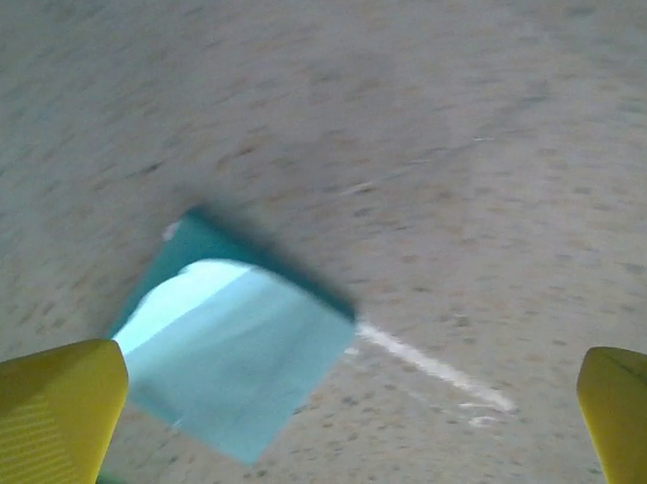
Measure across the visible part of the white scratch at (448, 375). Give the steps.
Real span ≈ 7.5 cm
Edge pixels: (357, 327), (513, 409)
Span in pixels = √((513 - 357)² + (409 - 327)²) = 176 px
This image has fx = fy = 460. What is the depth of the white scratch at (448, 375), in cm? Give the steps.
Distance = focal length · real span / span in pixels = 460 · 7.5 / 176 = 19.6 cm
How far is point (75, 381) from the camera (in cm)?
7.9
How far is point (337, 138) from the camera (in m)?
0.164
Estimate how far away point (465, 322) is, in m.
0.180
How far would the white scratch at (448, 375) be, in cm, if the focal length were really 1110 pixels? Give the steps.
Distance = focal length · real span / span in pixels = 1110 · 7.5 / 176 = 47.3 cm
